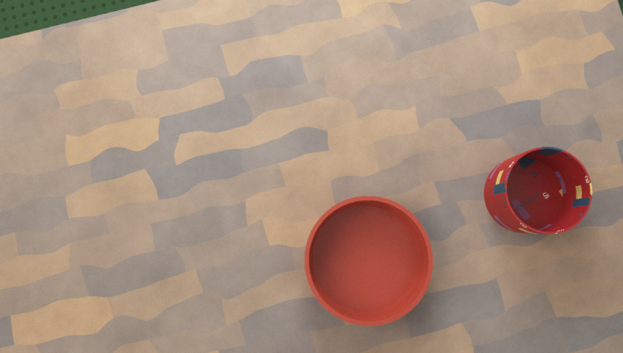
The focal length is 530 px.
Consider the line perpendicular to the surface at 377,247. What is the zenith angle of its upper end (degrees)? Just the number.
0

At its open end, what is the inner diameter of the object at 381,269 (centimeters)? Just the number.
10

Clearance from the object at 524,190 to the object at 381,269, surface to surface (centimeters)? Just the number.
7

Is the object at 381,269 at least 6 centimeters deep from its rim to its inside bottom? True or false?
false

